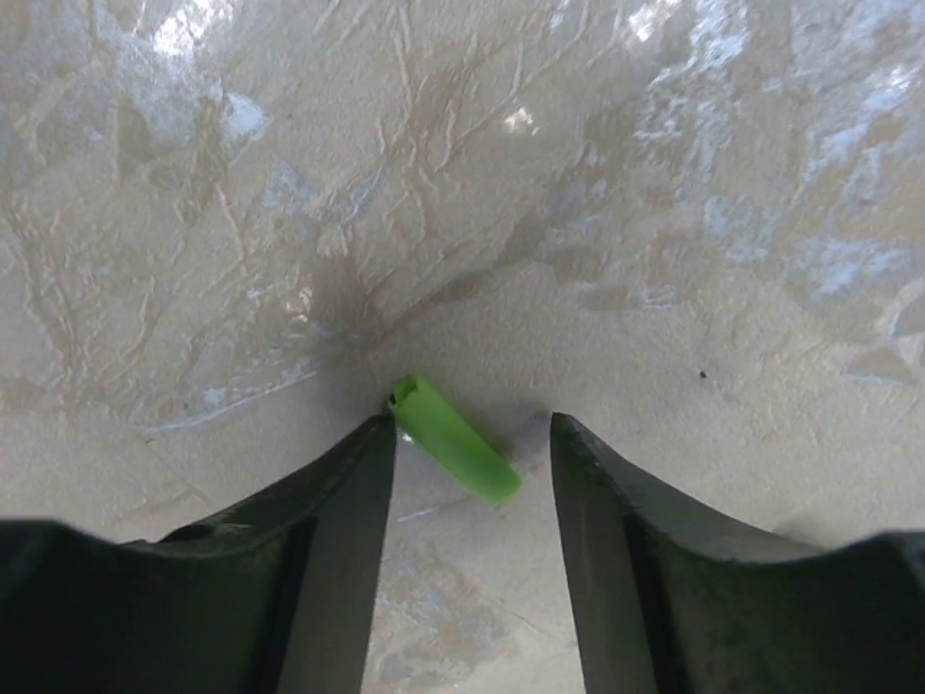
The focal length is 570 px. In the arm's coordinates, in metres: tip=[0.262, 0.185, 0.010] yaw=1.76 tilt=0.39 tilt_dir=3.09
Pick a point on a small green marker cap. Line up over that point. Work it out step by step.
Small green marker cap: at (425, 415)
Going straight down, the gripper lands at: (468, 424)
Error right in the image ≈ -0.011 m
Error up in the image ≈ 0.006 m
Image right, in the arm's axes = (cos(yaw), sin(yaw)) = (cos(1.76), sin(1.76)) = (-0.188, 0.982)
Image up, in the arm's axes = (-sin(yaw), cos(yaw)) = (-0.982, -0.188)
Move = error right * image right + error up * image up = -0.011 * (-0.188, 0.982) + 0.006 * (-0.982, -0.188) = (-0.004, -0.012) m
New position = tip + move = (0.262, 0.185) + (-0.004, -0.012) = (0.258, 0.173) m
Length of the move = sqrt((-0.004)^2 + (-0.012)^2) = 0.013 m
Lined up already (within 0.02 m)? 0.013 < 0.02, so yes
